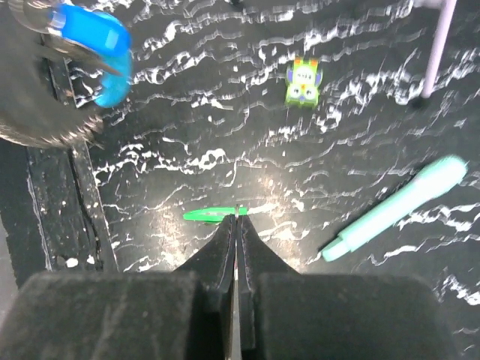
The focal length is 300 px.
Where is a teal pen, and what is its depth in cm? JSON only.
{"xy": [439, 176], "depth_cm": 41.0}
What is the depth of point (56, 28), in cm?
17.0
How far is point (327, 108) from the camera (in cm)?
46.0
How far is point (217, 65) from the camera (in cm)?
46.7
